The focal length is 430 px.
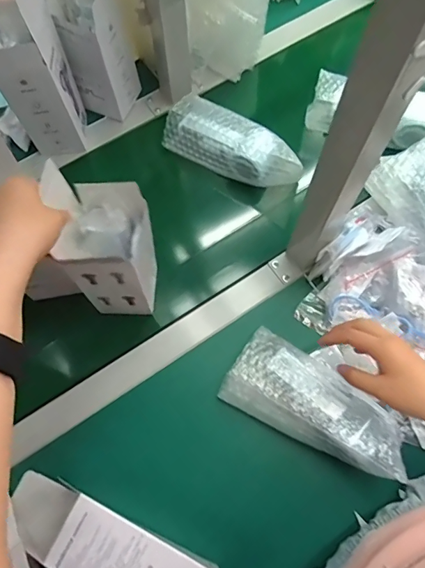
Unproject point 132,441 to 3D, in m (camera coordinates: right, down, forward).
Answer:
(-0.103, 0.203, 0.559)

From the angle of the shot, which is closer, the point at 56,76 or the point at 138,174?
the point at 56,76

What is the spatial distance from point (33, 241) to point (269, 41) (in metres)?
0.564

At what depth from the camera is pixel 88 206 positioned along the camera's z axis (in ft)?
1.423

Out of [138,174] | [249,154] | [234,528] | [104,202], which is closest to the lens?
[104,202]

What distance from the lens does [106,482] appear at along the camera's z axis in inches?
20.88

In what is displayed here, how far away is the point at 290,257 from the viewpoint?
58.9cm

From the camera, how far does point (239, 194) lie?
0.684 metres

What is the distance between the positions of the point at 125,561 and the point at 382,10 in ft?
1.639

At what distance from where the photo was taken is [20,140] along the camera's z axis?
2.163 ft

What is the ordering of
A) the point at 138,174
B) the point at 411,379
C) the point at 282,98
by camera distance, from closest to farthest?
the point at 411,379 < the point at 138,174 < the point at 282,98

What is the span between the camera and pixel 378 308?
55.4cm

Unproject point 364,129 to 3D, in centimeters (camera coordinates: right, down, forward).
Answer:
(12.1, -12.3, 34.4)

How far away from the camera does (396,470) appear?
1.442ft

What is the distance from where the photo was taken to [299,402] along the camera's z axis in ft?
1.593

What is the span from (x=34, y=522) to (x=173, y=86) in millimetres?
616

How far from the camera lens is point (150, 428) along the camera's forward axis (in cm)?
56.9

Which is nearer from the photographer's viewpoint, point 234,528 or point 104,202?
point 104,202

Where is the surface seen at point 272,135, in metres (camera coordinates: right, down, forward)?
(0.082, -0.205, 0.597)

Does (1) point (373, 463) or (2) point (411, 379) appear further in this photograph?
(1) point (373, 463)

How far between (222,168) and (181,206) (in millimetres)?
266

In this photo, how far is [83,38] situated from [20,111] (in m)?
0.125

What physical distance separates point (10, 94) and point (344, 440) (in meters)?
0.572
